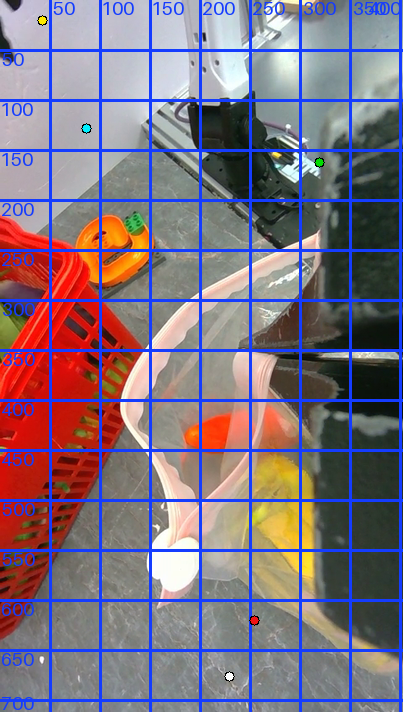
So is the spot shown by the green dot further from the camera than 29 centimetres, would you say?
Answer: yes
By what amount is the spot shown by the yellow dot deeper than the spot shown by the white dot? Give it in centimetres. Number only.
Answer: 18.9
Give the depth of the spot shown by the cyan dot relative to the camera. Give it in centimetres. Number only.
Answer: 68.2
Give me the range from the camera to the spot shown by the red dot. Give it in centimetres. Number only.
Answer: 36.7
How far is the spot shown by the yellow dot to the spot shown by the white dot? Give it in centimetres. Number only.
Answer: 88.8
